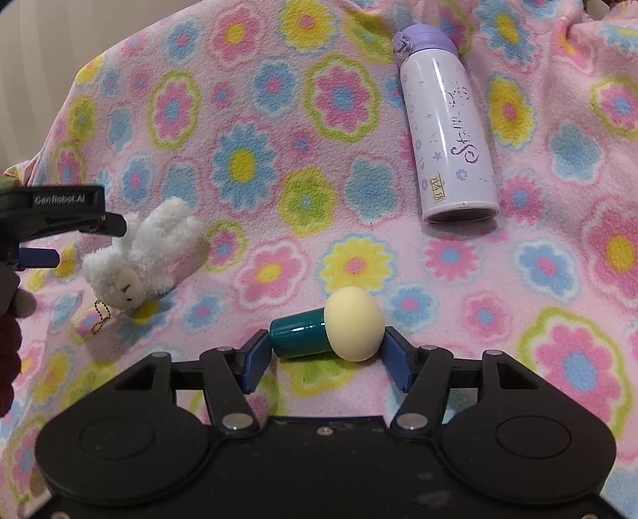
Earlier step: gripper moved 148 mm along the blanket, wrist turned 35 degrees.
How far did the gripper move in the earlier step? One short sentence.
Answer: The gripper moved 148 mm.
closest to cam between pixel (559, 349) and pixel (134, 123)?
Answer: Pixel (559, 349)
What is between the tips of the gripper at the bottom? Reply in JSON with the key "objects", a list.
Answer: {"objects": ["dark green and cream object with a rounded end"]}
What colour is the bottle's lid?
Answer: Light purple
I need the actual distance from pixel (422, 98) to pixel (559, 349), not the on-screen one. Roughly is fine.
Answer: Roughly 21 centimeters
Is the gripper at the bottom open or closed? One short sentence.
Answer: The gripper is partly open, with its fingers apart around an object.
